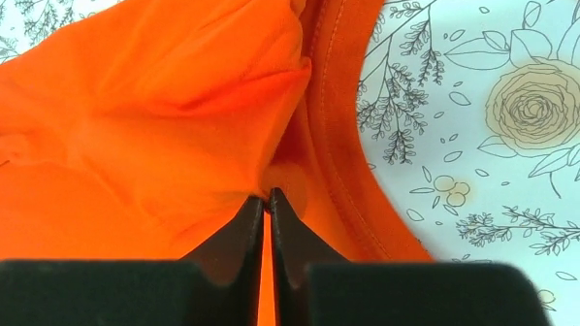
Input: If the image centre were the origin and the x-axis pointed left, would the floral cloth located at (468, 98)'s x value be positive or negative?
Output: negative
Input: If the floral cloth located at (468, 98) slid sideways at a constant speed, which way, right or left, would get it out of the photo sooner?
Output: right
